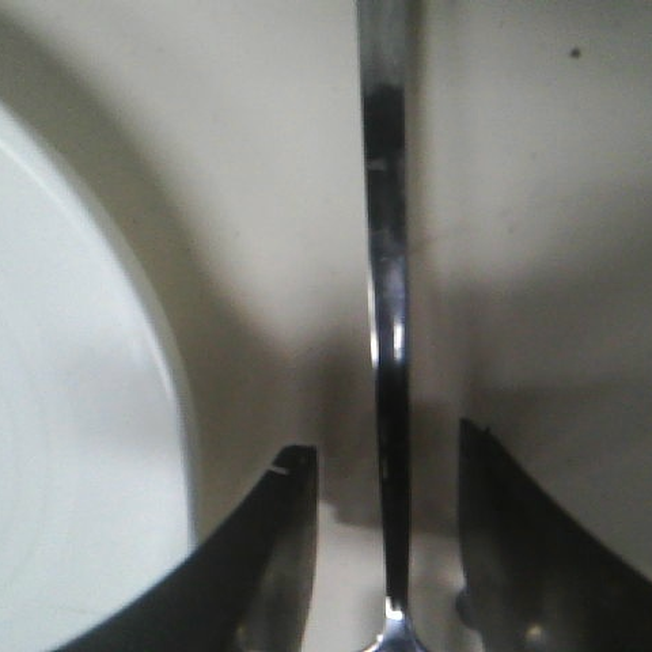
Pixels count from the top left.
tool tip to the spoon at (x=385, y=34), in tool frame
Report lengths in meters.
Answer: Left: 0.002 metres, up: 0.074 metres, forward: 0.020 metres
